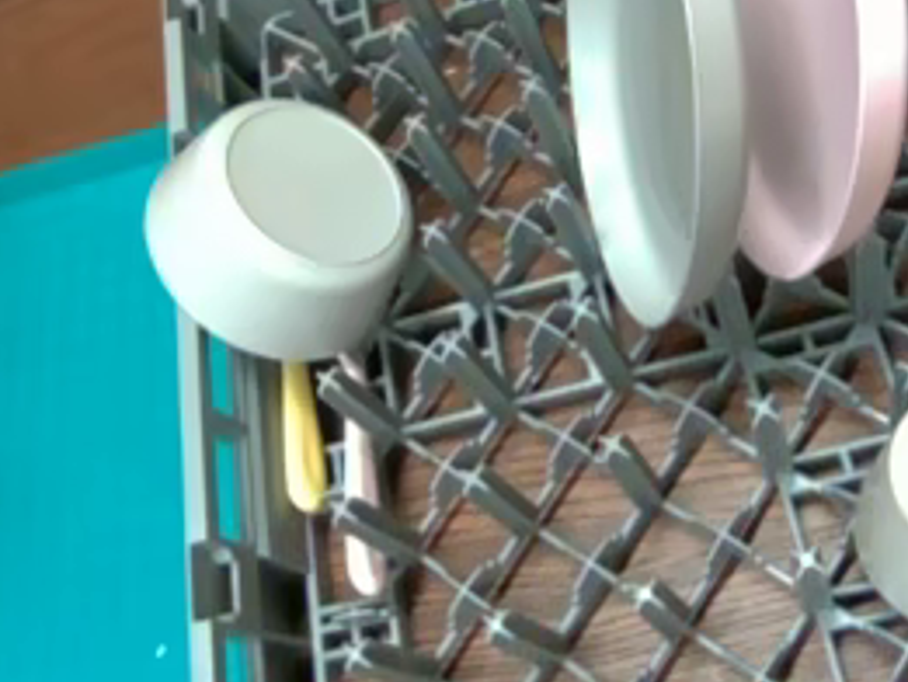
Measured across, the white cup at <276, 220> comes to 4.2 in.
